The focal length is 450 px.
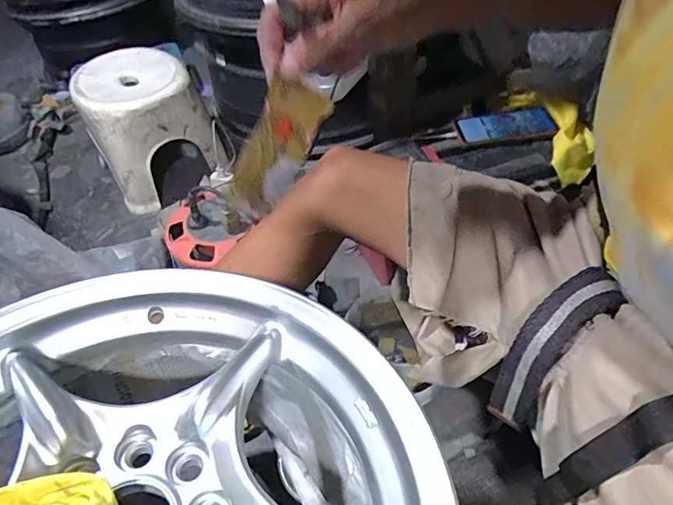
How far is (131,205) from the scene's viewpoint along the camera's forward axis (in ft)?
3.01

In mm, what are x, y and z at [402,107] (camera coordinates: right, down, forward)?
(110, -240, 749)

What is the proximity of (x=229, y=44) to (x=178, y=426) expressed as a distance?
737mm

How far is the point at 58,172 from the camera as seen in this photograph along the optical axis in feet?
3.32

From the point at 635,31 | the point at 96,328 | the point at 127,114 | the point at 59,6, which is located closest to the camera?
the point at 635,31

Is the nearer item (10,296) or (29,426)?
(29,426)

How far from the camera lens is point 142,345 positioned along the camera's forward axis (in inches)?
16.68

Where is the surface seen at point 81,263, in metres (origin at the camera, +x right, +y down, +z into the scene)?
(-0.388, 0.017, 0.689)

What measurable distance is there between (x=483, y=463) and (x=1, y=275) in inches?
27.74

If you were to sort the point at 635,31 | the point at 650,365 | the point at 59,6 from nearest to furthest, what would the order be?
the point at 635,31, the point at 650,365, the point at 59,6

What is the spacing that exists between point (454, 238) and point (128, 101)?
63.7 centimetres

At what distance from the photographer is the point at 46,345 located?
37.9 cm

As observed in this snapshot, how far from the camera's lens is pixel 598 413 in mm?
316

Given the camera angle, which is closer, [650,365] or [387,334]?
[650,365]

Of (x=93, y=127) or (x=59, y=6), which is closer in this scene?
(x=93, y=127)

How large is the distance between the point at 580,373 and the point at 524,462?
0.31m

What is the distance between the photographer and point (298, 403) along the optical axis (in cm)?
43.7

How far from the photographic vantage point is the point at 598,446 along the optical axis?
0.30 meters

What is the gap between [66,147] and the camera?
3.524 ft

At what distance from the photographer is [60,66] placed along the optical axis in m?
1.17

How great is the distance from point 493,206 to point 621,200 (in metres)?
0.23

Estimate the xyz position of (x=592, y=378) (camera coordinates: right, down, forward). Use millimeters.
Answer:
(182, 90, 323)

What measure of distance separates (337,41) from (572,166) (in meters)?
0.51
